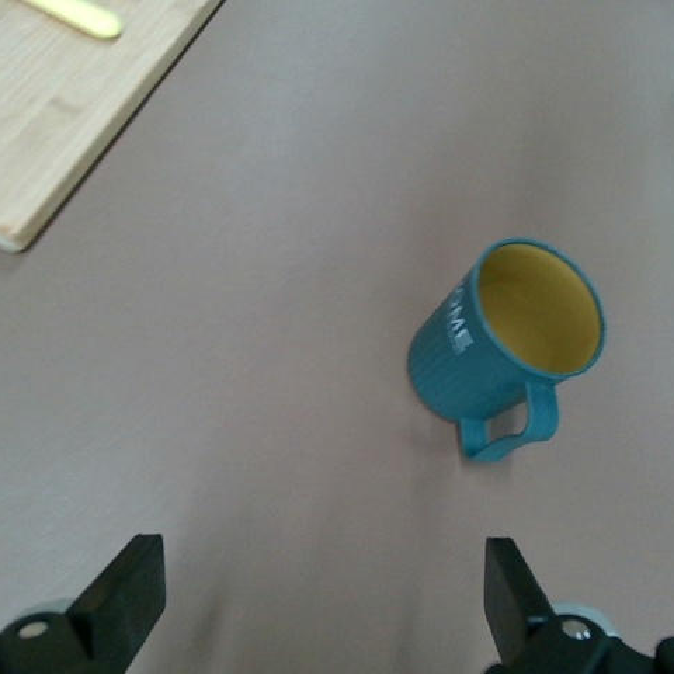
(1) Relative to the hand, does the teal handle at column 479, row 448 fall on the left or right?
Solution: Right
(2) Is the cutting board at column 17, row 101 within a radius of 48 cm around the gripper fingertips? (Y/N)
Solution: Y
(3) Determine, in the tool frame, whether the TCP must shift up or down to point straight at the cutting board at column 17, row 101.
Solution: Up
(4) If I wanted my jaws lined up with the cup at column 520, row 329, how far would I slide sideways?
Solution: Right by 10.8 cm
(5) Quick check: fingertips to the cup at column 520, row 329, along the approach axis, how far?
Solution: 17.5 cm
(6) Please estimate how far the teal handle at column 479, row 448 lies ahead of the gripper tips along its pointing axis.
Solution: 16.6 cm
